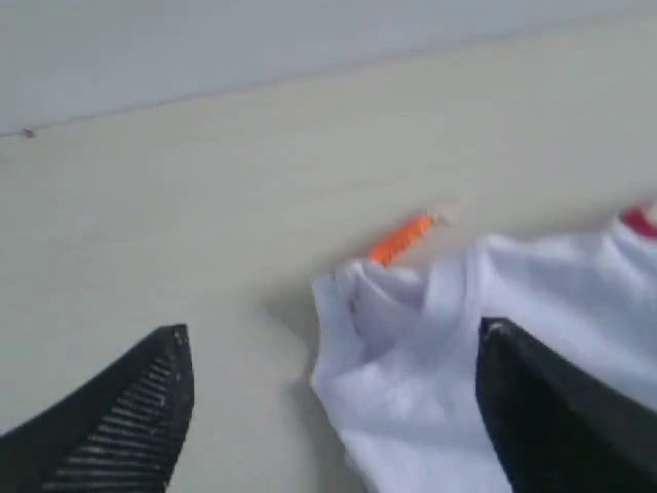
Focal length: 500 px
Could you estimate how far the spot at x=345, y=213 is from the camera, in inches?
12.0 inches, roughly.

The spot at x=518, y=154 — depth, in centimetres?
Approximately 30.6 centimetres.

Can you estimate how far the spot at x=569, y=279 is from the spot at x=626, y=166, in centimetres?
Roughly 8.0 centimetres in a straight line.

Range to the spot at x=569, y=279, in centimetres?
Roughly 27.1 centimetres.

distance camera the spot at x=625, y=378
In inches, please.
9.7 inches.

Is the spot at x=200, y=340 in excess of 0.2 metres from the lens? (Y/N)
Y

